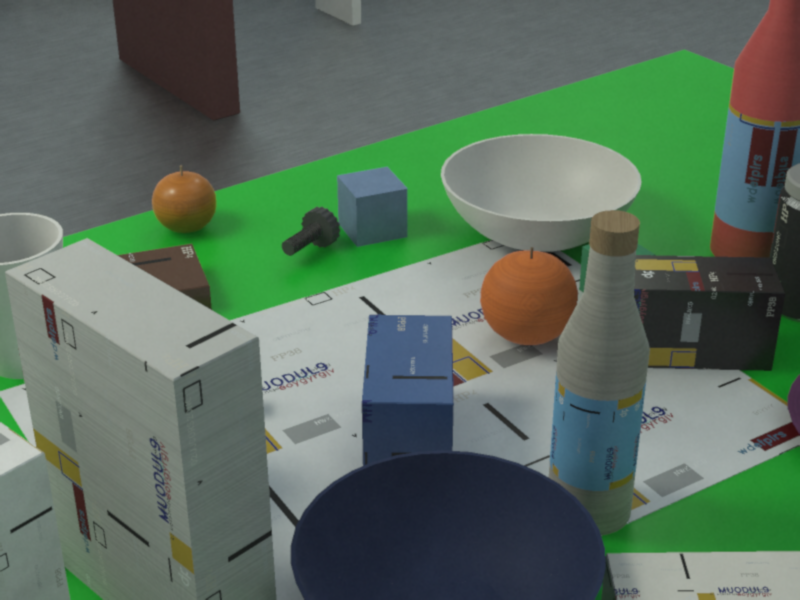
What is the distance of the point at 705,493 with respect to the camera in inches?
37.79

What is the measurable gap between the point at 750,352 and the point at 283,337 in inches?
15.43

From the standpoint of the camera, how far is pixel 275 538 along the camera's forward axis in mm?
917

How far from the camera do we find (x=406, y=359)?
3.203ft

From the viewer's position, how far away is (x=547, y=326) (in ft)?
3.574

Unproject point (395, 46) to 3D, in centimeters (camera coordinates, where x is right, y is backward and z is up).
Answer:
(-1.3, -369.7, 70.9)

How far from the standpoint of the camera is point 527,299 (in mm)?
1080

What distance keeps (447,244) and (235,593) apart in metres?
0.565

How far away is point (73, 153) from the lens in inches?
121.67

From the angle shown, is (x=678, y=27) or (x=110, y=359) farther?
(x=678, y=27)

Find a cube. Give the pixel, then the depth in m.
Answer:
[372,206], 1.263 m

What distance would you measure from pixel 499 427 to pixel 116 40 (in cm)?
297.2

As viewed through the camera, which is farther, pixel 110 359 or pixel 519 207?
pixel 519 207

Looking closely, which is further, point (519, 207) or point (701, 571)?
point (519, 207)

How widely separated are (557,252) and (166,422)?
2.080ft

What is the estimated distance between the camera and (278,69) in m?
3.548

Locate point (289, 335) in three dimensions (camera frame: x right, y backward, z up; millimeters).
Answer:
(-95, -1141, -31)

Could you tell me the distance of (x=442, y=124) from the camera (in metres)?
1.531
